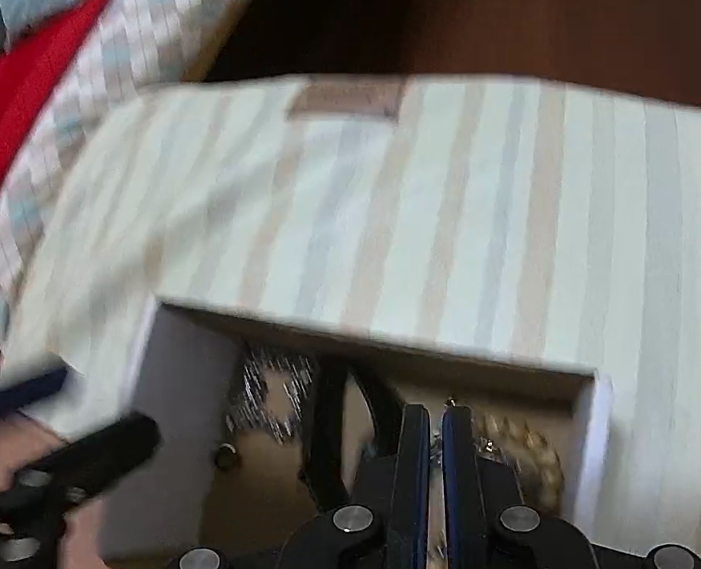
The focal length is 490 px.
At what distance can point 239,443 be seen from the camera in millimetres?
242

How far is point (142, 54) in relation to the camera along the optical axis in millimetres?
431

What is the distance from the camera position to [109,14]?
17.65 inches

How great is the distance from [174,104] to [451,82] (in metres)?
0.223

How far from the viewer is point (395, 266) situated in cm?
24.6

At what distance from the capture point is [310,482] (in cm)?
20.7

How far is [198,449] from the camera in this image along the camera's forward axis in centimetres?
23.0

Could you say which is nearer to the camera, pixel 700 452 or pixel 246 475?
pixel 700 452

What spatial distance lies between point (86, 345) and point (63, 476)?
0.719 ft

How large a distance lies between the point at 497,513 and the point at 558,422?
128 mm

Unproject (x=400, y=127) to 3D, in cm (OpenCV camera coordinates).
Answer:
(2.7, -9.0, 27.2)

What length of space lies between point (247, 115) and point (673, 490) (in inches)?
13.05

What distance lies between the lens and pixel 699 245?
191mm

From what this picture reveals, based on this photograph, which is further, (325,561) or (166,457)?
(166,457)

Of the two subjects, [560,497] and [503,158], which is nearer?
[560,497]

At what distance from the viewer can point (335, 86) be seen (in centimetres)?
30.2

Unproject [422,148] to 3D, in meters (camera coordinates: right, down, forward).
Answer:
(0.038, -0.075, 0.263)
